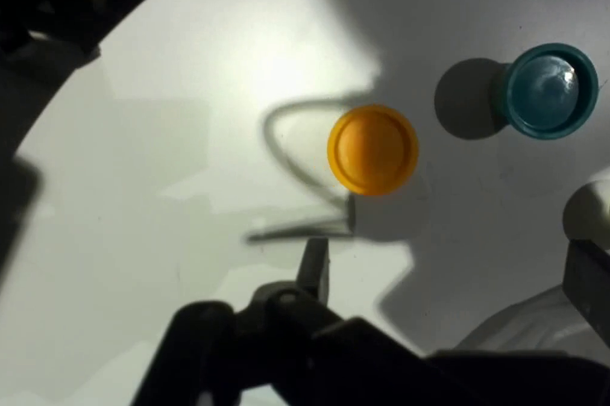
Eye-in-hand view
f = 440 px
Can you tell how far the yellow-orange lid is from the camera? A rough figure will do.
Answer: approx. 25 centimetres
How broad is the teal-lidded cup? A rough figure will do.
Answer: approx. 5 centimetres
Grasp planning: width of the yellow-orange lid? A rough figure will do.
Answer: approx. 5 centimetres
